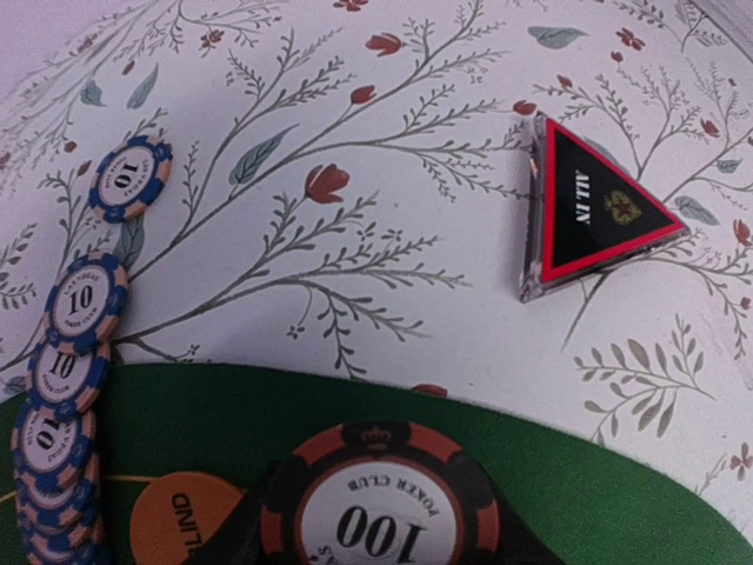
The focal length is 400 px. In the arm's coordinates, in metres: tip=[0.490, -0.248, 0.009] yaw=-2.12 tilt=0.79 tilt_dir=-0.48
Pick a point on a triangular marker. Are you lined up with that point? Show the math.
Triangular marker: pixel (594, 218)
Spot straight below the gripper: (374, 480)
Gap right in the image ≈ 0.069 m
Gap up in the image ≈ 0.070 m
Image right, in the arm's axes = (cos(yaw), sin(yaw)) = (cos(-2.12), sin(-2.12)) = (-0.522, -0.853)
Image up, in the arm's axes = (-sin(yaw), cos(yaw)) = (0.853, -0.522)
Move = gap right × image right + gap up × image up = 0.069 × (-0.522, -0.853) + 0.070 × (0.853, -0.522) = (0.024, -0.095) m
Target = tip + move = (0.490, -0.248) + (0.024, -0.095) = (0.514, -0.343) m
Length of the move = √(0.024² + (-0.095)²) = 0.098 m
Lined up (within 0.02 m)? 0.098 ≥ 0.02, so no
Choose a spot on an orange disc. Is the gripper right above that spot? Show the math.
Orange disc: pixel (181, 509)
Spot straight below the gripper: (374, 480)
Gap right in the image ≈ -0.055 m
Gap up in the image ≈ -0.014 m
Image right, in the arm's axes = (cos(yaw), sin(yaw)) = (cos(-2.12), sin(-2.12)) = (-0.522, -0.853)
Image up, in the arm's axes = (-sin(yaw), cos(yaw)) = (0.853, -0.522)
Move = gap right × image right + gap up × image up = -0.055 × (-0.522, -0.853) + (-0.014) × (0.853, -0.522) = (0.017, 0.054) m
Target = tip + move = (0.490, -0.248) + (0.017, 0.054) = (0.507, -0.194) m
Length of the move = √(0.017² + 0.054²) = 0.057 m
Lined up (within 0.02 m)? 0.057 ≥ 0.02, so no
